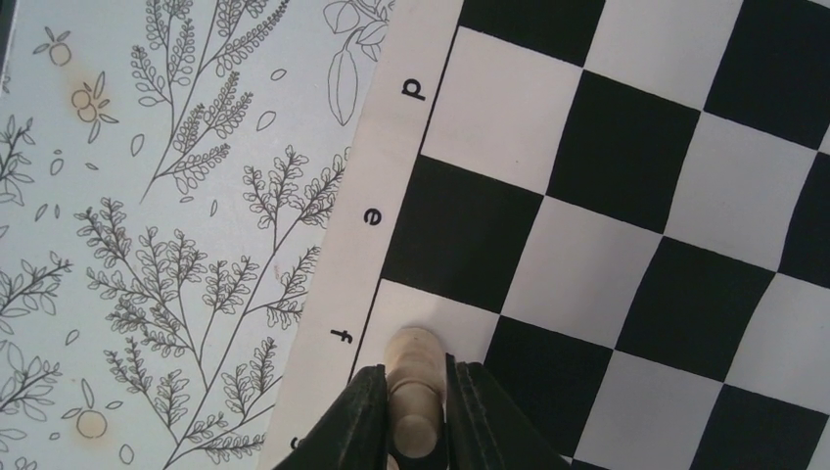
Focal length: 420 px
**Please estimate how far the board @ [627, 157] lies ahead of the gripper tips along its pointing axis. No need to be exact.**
Approximately 5 cm.

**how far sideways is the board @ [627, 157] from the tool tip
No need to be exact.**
6 cm right.

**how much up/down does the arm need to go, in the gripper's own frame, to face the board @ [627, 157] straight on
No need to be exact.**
4 cm up.

